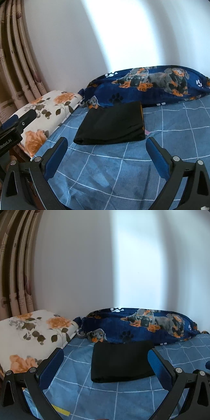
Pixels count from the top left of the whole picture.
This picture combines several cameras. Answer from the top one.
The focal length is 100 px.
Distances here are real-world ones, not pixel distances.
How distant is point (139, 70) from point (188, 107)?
13.58 inches

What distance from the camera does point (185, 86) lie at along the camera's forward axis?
0.37 m

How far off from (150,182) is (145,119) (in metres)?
0.26

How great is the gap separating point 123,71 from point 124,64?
0.05 m

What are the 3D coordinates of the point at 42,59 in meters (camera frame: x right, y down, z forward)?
(-0.636, -0.480, 0.792)

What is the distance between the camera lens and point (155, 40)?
441 millimetres

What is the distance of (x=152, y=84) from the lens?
43.6 centimetres

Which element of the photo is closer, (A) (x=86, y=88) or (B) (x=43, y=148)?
(B) (x=43, y=148)

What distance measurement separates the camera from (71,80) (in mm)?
820

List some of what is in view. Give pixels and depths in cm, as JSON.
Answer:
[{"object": "floral pillow", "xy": [50, 109], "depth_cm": 63.0}, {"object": "wall", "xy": [91, 40], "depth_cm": 57.4}, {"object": "blue checked bedsheet", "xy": [123, 169], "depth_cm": 24.7}, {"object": "dog-print blanket", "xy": [147, 84], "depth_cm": 45.2}, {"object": "folded black pants", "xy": [112, 124], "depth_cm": 41.4}]

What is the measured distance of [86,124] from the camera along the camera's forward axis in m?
0.47

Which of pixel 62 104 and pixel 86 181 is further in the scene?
pixel 62 104

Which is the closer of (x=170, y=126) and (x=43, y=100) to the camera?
(x=170, y=126)

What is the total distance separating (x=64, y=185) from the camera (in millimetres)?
231

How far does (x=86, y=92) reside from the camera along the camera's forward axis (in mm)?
732

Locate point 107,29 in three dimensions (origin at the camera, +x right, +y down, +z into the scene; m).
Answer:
(0.015, -0.480, 0.503)

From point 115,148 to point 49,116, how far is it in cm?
49.2

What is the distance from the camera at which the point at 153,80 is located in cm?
44.4
